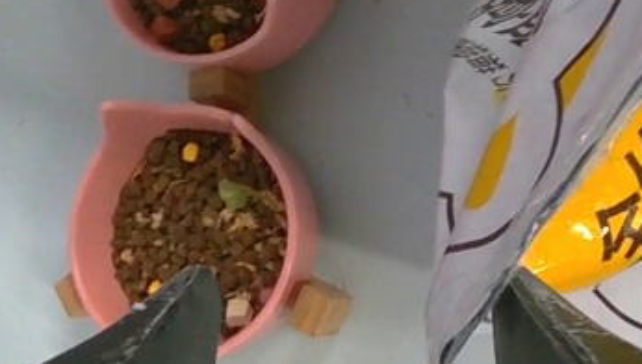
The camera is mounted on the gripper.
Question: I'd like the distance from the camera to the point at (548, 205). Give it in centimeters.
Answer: Close to 13.2cm.

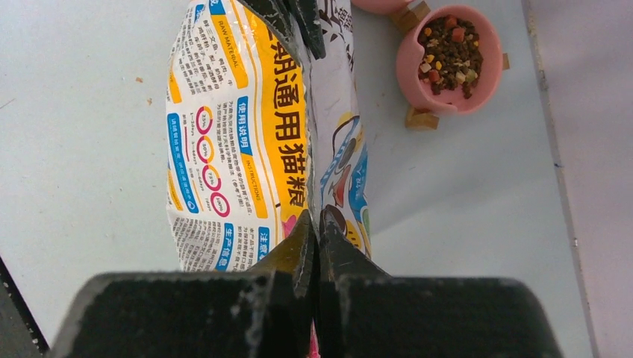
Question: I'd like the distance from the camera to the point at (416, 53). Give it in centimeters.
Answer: Close to 34.7cm.

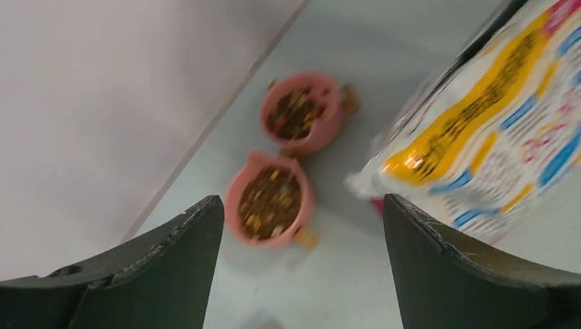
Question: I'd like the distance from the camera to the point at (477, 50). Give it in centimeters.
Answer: Close to 21.2cm.

